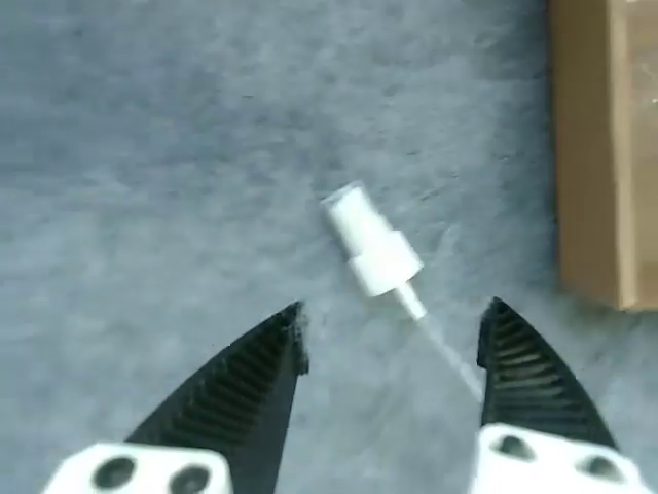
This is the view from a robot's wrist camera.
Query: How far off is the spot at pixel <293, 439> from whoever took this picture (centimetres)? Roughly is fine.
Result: 20 centimetres
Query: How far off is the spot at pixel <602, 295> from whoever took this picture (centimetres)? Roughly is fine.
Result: 16 centimetres
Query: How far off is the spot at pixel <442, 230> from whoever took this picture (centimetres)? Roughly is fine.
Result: 19 centimetres
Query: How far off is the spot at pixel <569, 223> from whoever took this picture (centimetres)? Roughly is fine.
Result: 17 centimetres
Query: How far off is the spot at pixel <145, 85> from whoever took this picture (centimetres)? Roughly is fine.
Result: 18 centimetres
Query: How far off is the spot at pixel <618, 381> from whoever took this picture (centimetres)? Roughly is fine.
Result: 20 centimetres
